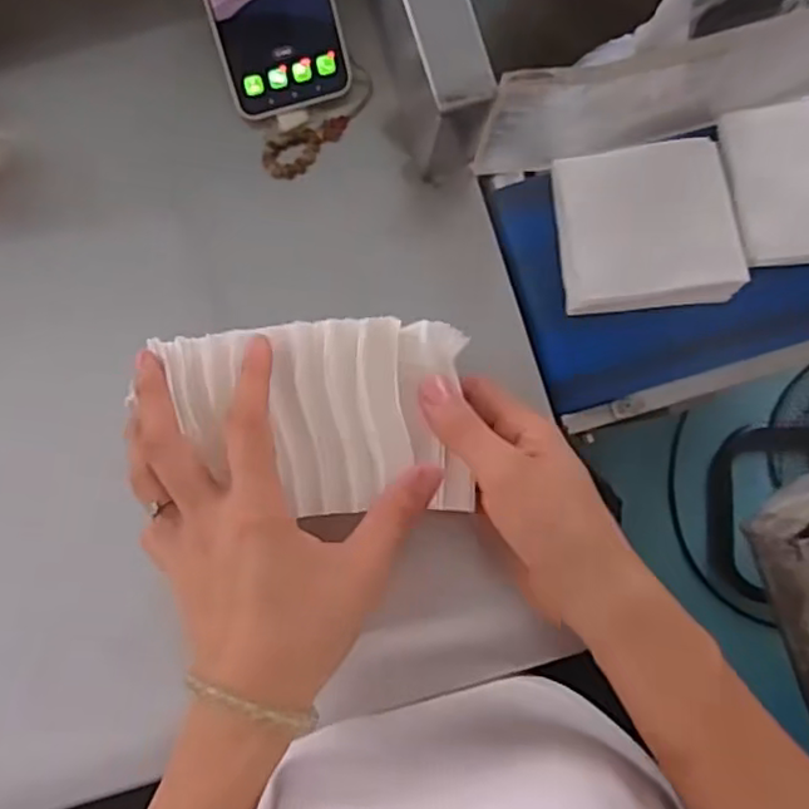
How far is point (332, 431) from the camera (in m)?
0.384
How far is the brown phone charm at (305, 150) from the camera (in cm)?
49.4
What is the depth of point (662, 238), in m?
0.459
